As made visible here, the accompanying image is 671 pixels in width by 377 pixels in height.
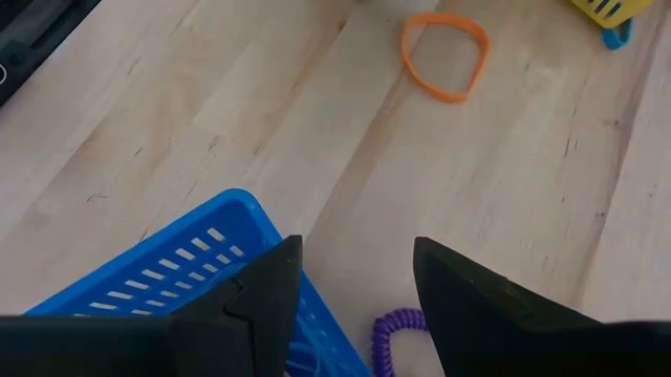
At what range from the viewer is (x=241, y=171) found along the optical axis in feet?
0.617

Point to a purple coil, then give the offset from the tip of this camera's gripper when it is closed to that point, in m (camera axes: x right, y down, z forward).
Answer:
[386,326], offset (0.015, 0.048, 0.055)

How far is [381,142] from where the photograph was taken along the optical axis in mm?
194

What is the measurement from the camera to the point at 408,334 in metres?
0.165

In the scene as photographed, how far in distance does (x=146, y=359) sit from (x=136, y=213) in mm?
169

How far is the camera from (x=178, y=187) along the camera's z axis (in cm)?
18.5

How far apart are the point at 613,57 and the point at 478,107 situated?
0.099 m

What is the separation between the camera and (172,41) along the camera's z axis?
0.697 feet

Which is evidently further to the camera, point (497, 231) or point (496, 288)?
point (497, 231)

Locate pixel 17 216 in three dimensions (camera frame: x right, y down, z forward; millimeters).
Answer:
(-169, 14, 179)

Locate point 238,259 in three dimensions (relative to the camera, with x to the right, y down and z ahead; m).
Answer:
(-0.046, 0.034, 0.165)

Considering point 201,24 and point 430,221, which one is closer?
point 430,221

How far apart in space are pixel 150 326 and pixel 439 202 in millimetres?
169

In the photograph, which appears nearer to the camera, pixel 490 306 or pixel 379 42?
pixel 490 306

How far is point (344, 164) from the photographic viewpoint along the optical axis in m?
0.190

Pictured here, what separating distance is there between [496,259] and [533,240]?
0.023 metres

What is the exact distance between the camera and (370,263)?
0.574ft

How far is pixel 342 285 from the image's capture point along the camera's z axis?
0.172 m
